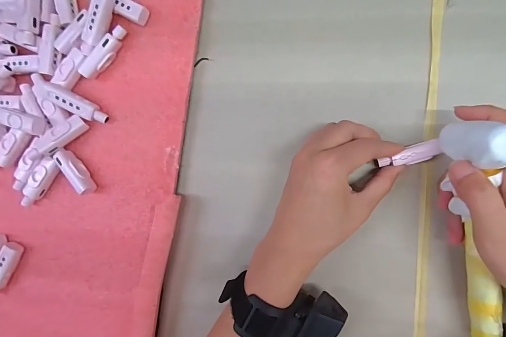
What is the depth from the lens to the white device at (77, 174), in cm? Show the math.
Opposite edges: (59, 149), (91, 192)
Physical size across the view ≈ 5.1 cm
Apparent size = sqrt((91 - 59)^2 + (192 - 149)^2) = 54 px
Focal length ≈ 290 px
Distance from the camera = focal length * physical size / apparent size = 290 * 5.1 / 54 = 27.4 cm
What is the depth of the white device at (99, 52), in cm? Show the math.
Opposite edges: (125, 29), (84, 77)
Physical size across the view ≈ 5.8 cm
Apparent size = sqrt((125 - 84)^2 + (77 - 29)^2) = 63 px
Distance from the camera = focal length * physical size / apparent size = 290 * 5.8 / 63 = 26.7 cm
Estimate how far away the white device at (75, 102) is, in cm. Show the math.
Opposite edges: (43, 87), (107, 121)
Physical size across the view ≈ 6.8 cm
Apparent size = sqrt((107 - 43)^2 + (121 - 87)^2) = 72 px
Distance from the camera = focal length * physical size / apparent size = 290 * 6.8 / 72 = 27.4 cm
